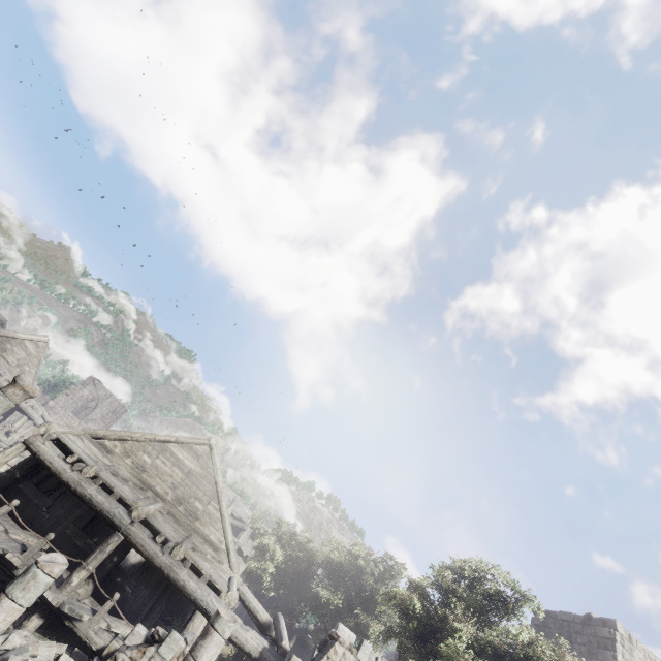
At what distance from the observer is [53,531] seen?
11.6 metres

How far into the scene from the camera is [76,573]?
969 centimetres

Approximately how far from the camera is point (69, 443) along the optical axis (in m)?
11.8

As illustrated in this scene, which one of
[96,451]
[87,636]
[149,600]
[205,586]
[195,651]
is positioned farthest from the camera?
[96,451]

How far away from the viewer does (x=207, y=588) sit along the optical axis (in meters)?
10.9

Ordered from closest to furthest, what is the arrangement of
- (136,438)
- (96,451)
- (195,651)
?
(195,651) → (96,451) → (136,438)

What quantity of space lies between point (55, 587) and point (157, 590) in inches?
141

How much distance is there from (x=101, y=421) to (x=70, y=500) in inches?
1250

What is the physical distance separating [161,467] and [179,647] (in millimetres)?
7192

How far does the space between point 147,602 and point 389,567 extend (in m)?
16.6

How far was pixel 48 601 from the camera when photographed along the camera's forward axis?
9.12 metres

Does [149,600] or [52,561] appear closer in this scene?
[52,561]

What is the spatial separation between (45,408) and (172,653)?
40.3m

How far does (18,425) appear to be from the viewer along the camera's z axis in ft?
93.4

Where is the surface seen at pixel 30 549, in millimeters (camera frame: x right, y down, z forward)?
(-8738, 6392, 9625)

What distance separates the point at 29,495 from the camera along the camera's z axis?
1191cm

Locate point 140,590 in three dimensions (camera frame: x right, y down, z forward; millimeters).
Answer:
(-6747, 9247, 11766)

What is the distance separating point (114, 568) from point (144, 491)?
98.8 inches

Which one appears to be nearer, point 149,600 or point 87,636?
point 87,636

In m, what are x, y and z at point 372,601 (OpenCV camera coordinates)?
(2.65, 17.18, 20.94)

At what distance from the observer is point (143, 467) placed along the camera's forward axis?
45.8 feet

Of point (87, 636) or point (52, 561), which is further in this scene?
point (87, 636)

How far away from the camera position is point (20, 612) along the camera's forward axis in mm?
6008
